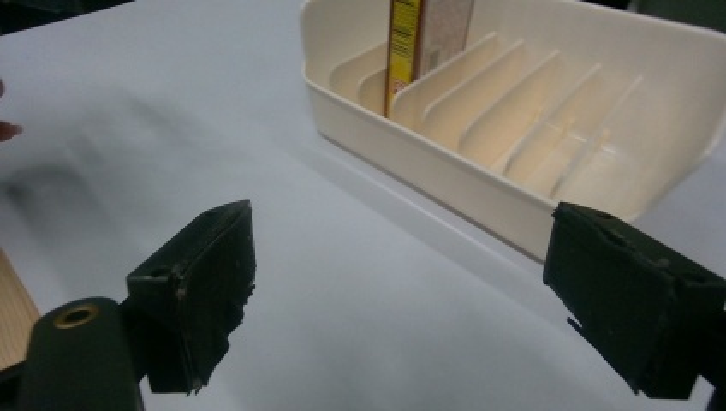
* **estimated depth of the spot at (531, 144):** 212 millimetres
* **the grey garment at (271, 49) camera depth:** can't see any grey garment
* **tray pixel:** (444, 180)
